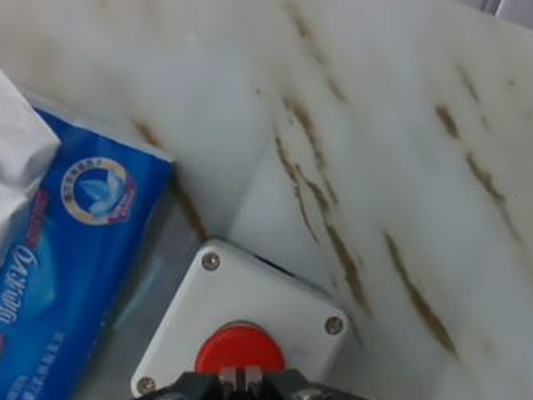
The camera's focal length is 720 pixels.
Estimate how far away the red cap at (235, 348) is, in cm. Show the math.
Real span ≈ 2.9 cm
Opposite edges: (201, 348), (278, 348)
Span in pixels = 278 - 201 = 77 px
Depth = focal length × real span / span in pixels = 720 × 2.9 / 77 = 27.1 cm
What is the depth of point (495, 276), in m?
0.372
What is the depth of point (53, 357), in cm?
32.0
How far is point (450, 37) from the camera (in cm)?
37.1
